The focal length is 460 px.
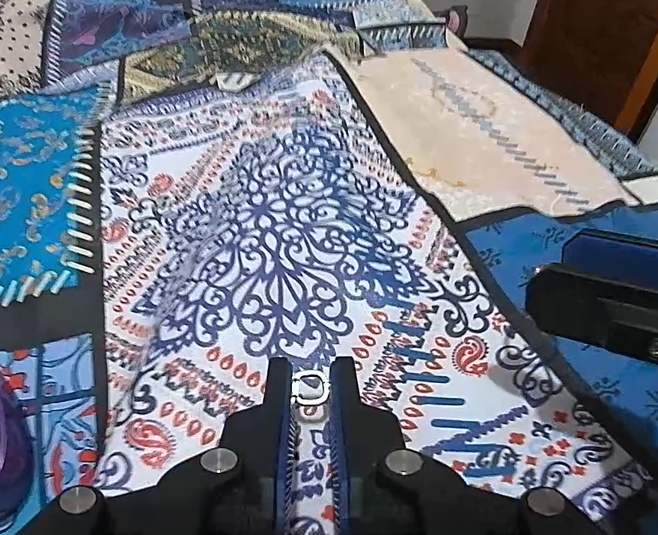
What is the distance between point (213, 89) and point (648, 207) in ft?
1.002

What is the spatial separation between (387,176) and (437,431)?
0.427ft

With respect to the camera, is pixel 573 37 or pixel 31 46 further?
pixel 573 37

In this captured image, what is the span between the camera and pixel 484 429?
12.6 centimetres

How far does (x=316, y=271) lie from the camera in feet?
0.549

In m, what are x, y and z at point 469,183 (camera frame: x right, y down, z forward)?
(0.071, -0.042, 0.223)

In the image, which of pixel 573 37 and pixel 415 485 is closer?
pixel 415 485

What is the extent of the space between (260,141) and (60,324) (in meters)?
0.135

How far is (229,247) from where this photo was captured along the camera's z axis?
0.171 m

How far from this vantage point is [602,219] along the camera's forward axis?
8.73 inches

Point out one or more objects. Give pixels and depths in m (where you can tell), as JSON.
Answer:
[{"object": "patchwork bedspread", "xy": [267, 239], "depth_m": 0.173}, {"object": "small silver ring", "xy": [310, 387]}]

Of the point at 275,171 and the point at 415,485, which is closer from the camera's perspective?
the point at 415,485

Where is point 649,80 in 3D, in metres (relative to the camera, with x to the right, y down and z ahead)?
(0.846, -0.481, 0.918)

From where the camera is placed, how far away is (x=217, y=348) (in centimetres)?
14.3

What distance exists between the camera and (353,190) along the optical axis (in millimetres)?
198

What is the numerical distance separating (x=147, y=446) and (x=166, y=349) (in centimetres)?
3.5

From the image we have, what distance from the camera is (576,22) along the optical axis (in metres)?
1.559

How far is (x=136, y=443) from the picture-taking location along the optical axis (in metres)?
0.122
